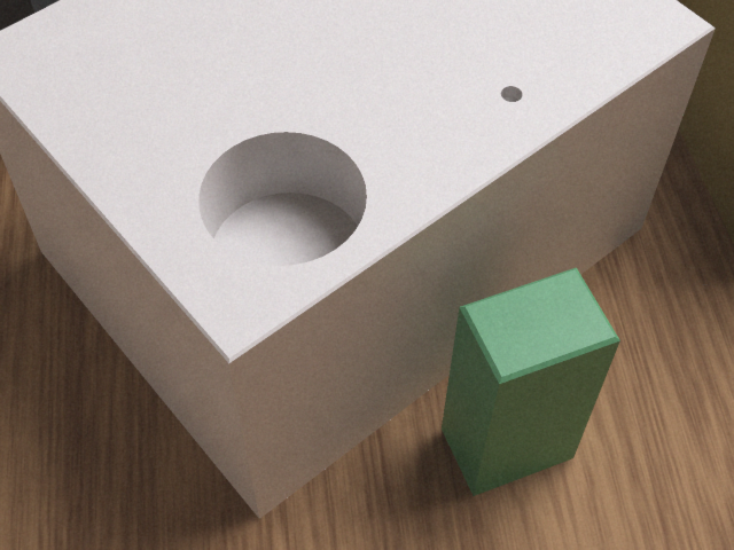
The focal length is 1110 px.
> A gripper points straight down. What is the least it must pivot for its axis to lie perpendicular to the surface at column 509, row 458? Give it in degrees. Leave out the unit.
90
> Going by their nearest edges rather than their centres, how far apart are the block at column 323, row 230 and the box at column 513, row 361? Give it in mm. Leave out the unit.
9
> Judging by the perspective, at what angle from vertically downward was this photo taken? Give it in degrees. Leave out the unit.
33
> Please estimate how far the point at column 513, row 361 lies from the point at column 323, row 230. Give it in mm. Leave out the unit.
47
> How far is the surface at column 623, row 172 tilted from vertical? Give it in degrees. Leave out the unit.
0
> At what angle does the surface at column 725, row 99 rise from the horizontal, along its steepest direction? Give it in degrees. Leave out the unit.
90
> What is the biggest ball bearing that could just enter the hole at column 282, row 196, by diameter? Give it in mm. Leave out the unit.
30
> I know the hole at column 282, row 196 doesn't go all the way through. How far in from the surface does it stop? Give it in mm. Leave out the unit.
19
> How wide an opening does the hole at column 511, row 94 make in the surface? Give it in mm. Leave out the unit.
4
